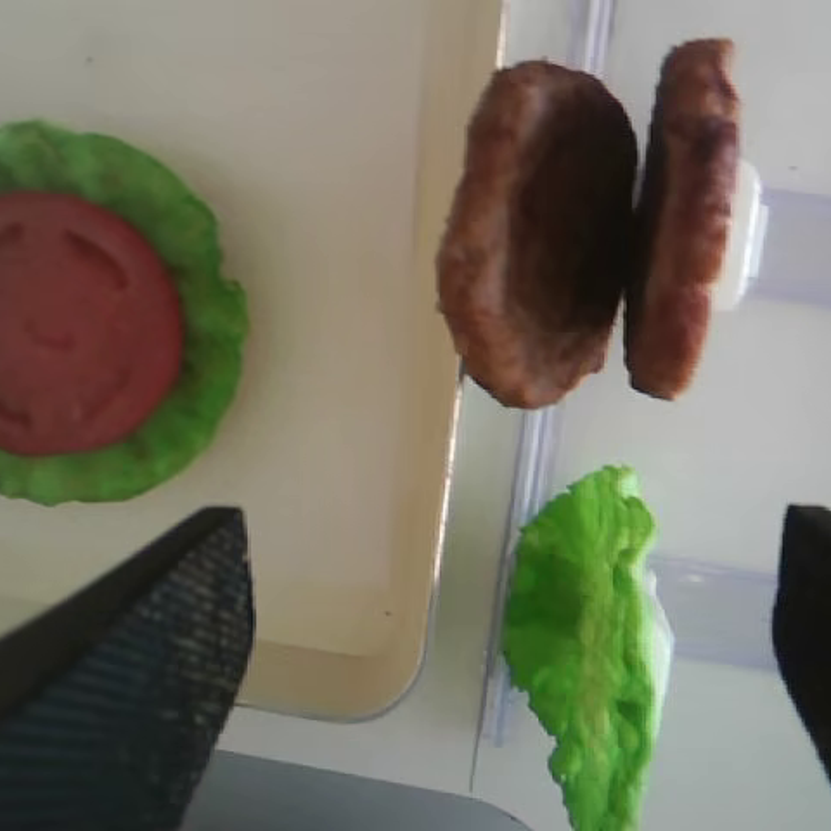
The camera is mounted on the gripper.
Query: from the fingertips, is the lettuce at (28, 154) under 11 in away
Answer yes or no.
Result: Yes
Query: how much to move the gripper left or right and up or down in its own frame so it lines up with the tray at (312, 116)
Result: 2.5 in left, 1.9 in up
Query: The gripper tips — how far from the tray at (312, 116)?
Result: 7.8 in
